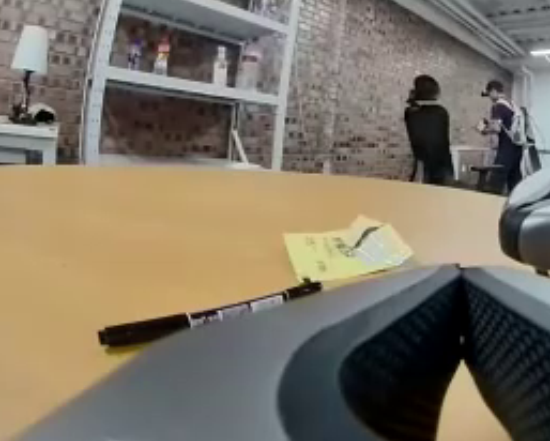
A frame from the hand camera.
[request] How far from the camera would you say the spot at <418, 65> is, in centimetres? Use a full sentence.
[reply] From the viewpoint of this photo, the spot at <418, 65> is 309.0 centimetres away.
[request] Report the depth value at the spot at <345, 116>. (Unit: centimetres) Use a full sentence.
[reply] The spot at <345, 116> sits 278.2 centimetres from the camera.
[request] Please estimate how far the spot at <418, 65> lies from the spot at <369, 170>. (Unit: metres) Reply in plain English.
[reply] Straight-line distance, the spot at <418, 65> to the spot at <369, 170>: 1.385 metres.
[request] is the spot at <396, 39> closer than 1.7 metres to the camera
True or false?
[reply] false
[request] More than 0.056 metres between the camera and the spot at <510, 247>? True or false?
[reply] true
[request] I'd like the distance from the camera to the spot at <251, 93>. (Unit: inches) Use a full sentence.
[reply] The estimated depth of the spot at <251, 93> from the camera is 68.8 inches.
